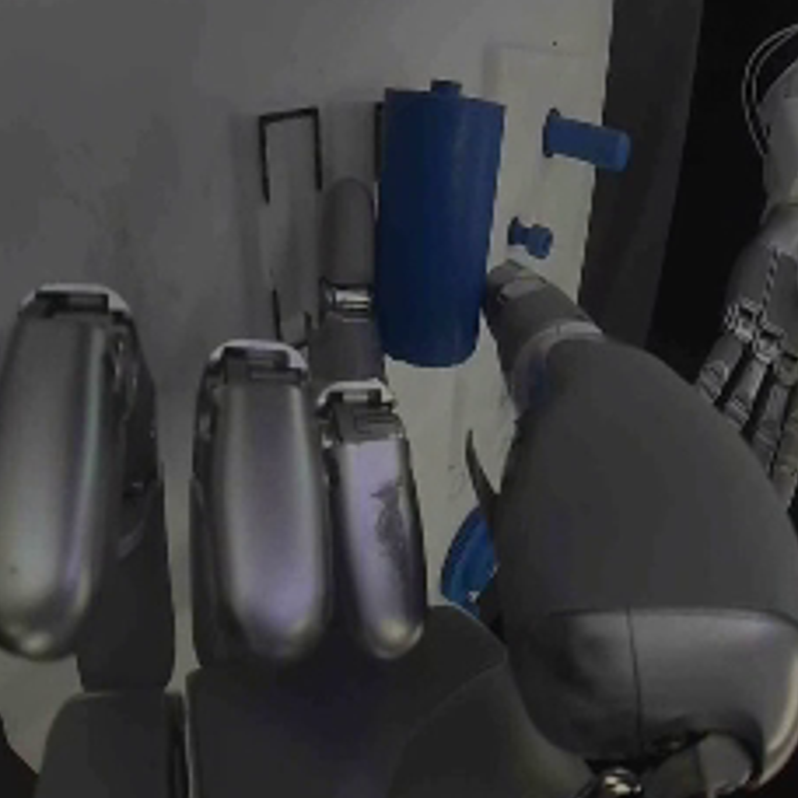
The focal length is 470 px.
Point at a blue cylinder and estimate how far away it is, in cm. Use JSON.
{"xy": [446, 145], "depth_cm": 11.3}
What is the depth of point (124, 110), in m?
0.091
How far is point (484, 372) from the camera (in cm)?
25.6
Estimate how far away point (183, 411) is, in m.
0.123
